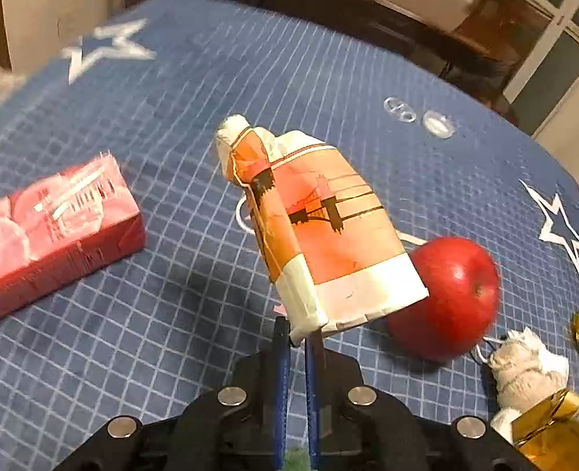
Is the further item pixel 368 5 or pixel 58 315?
pixel 368 5

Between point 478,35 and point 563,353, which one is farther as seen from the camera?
point 478,35

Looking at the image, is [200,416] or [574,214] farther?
[574,214]

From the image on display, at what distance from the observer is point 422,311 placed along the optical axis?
0.192 metres

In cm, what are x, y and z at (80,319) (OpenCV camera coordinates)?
(-12.3, 4.9, 17.9)

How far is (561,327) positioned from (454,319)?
0.212m

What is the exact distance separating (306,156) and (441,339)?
0.136 m

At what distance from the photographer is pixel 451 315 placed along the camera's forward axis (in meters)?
0.185

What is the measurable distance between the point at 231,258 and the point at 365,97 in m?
0.268

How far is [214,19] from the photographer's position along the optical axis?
409 mm

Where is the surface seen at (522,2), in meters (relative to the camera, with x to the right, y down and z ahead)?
(1.122, -1.132, 1.163)

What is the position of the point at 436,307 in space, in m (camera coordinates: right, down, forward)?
(0.084, 0.041, 0.188)

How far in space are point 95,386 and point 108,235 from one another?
0.086 meters

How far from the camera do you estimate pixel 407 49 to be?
2.507 ft

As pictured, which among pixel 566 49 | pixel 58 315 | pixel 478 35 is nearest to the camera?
pixel 58 315

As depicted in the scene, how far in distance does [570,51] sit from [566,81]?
210mm

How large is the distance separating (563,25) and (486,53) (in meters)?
1.435

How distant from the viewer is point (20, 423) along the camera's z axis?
0.133 metres

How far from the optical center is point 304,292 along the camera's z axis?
9.5 centimetres

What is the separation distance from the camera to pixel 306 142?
143 mm

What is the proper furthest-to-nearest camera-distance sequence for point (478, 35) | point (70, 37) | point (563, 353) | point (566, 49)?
point (566, 49) > point (70, 37) > point (478, 35) > point (563, 353)

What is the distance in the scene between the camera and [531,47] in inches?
59.91

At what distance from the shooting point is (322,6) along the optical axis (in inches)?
29.07
